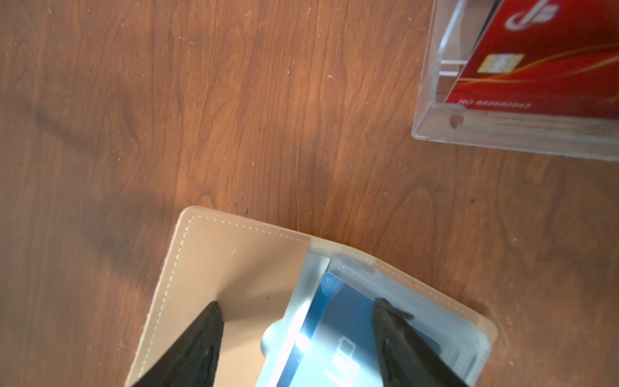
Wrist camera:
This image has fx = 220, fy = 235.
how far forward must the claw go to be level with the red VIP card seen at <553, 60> approx. 2.3 cm
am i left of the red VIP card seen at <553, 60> yes
